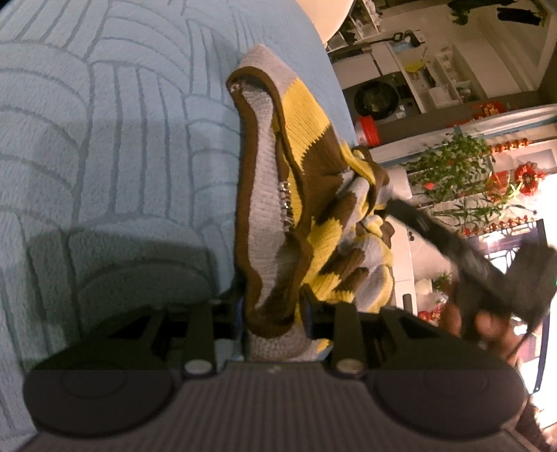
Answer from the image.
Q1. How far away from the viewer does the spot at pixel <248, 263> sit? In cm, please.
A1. 12.8 cm

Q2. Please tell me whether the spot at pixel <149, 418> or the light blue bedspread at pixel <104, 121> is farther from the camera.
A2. the light blue bedspread at pixel <104, 121>

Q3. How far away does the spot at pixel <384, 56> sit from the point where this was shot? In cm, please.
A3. 222.6 cm

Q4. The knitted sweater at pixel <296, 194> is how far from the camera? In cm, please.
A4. 16.3 cm

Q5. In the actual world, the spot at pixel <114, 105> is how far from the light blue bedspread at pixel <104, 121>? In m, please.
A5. 0.010 m

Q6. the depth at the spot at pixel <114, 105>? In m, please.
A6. 0.079 m

